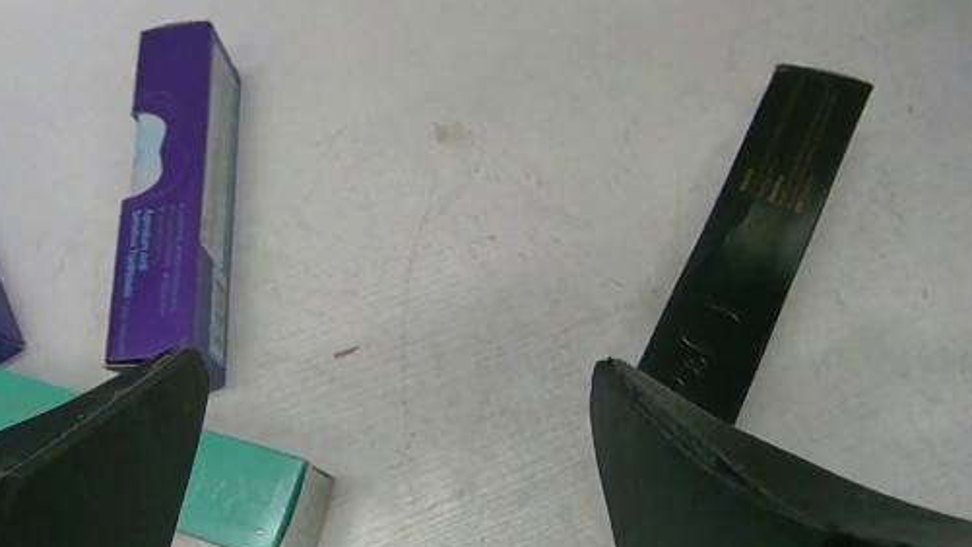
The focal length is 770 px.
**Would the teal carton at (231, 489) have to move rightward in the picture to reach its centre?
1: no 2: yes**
2: yes

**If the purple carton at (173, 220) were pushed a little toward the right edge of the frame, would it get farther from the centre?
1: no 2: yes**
1: no

